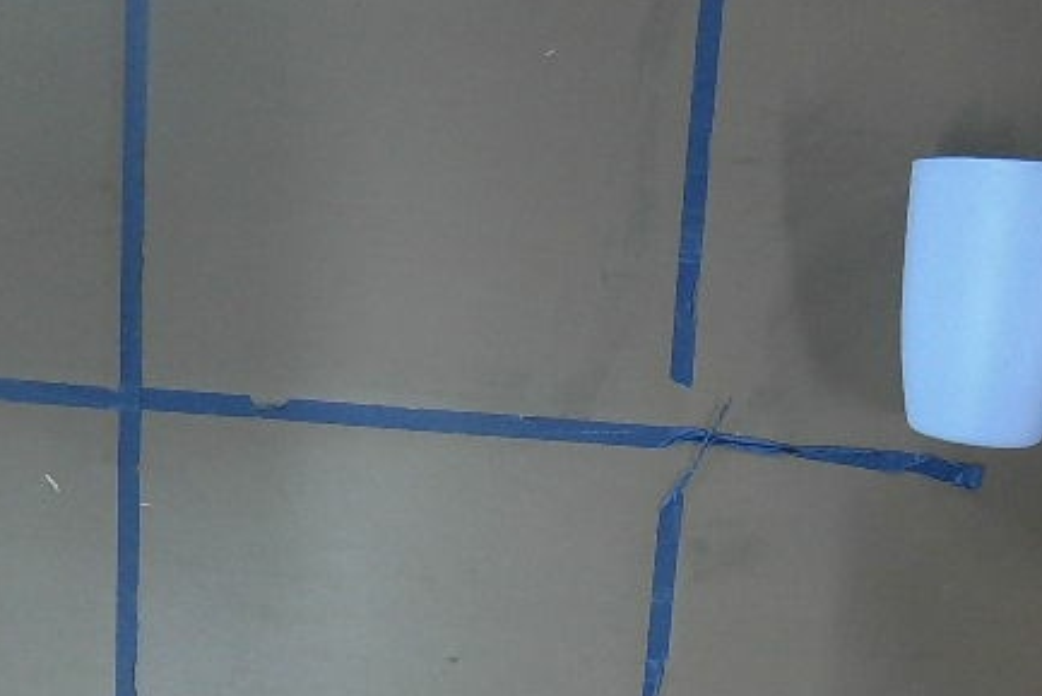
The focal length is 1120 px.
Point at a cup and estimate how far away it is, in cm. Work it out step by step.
Location: (1007, 232)
Edge pixels: (994, 447), (1018, 159)
Span in pixels = √((1018 - 994)² + (447 - 159)²) = 289 px
Actual span ≈ 10.8 cm
Distance = focal length × actual span / span in pixels = 1120 × 10.8 / 289 = 41.9 cm
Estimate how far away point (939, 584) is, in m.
0.501
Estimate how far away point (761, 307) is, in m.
0.486
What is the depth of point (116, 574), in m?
0.511
